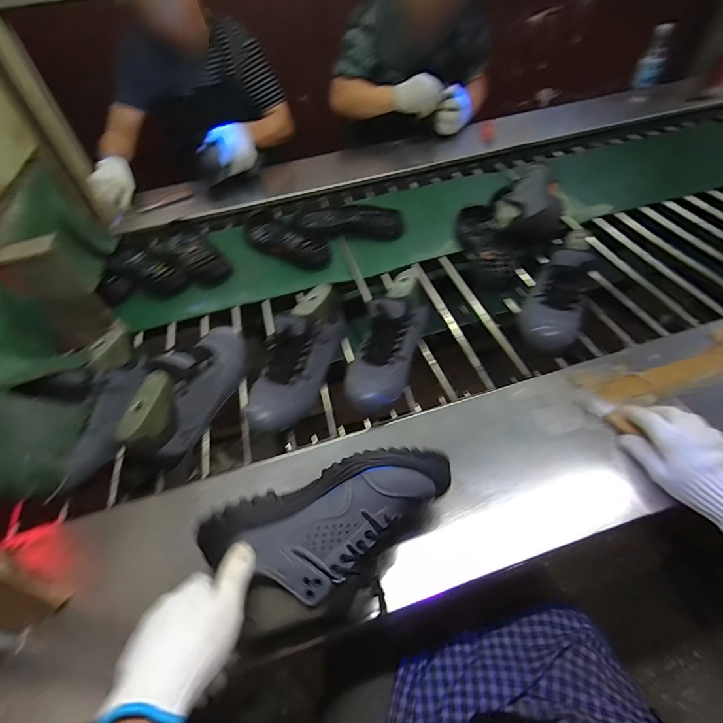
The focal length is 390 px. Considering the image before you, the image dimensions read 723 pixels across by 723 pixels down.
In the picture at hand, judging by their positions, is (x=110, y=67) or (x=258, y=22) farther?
(x=258, y=22)

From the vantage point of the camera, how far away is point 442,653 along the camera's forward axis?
0.534m

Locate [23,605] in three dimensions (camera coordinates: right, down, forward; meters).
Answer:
(-0.370, 0.267, 0.421)

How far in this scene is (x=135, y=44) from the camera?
3.919 feet

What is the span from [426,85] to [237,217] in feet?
2.229

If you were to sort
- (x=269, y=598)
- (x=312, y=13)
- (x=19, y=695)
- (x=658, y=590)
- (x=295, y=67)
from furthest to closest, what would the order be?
(x=295, y=67) > (x=312, y=13) > (x=658, y=590) > (x=19, y=695) > (x=269, y=598)

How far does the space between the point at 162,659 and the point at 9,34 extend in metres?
1.254

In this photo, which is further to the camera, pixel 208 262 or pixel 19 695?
pixel 208 262

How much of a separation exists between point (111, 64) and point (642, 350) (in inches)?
65.59

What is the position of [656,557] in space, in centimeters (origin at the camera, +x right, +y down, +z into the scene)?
(81.8, 54.5, 106.8)

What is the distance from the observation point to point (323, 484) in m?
0.435

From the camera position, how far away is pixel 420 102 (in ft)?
3.927

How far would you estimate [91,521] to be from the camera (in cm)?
55.3

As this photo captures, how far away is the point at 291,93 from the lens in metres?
1.832

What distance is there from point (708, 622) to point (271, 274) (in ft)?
4.734

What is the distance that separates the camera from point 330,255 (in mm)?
955

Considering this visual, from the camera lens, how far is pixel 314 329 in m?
0.649

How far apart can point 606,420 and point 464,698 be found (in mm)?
412

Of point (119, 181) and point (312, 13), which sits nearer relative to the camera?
point (119, 181)

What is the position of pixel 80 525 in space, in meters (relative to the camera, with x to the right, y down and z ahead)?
(-0.400, 0.233, 0.548)

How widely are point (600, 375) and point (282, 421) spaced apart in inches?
20.84

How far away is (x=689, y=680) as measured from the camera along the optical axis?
919 millimetres

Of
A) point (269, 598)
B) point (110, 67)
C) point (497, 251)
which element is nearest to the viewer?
point (269, 598)
